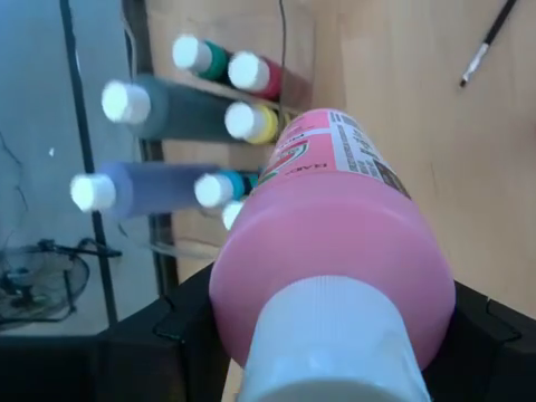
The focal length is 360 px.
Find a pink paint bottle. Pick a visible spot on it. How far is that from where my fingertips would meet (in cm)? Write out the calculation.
Where the fingertips would meet: pixel (312, 267), depth ~ 11.0 cm
Pink paint bottle: pixel (332, 286), depth ~ 6.1 cm
Ahead = object depth - fingertip depth = 6.1 - 11.0 = -4.9 cm
Right of the fingertips ~ -0.1 cm
Down from the fingertips ~ -0.5 cm
Total distance = sqrt(ahead**2 + right**2 + down**2) = sqrt((-4.9)**2 + (-0.1)**2 + (-0.5)**2) = 4.9 cm
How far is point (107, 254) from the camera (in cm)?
172.7
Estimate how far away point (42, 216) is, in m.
1.927
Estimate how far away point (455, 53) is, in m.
0.305
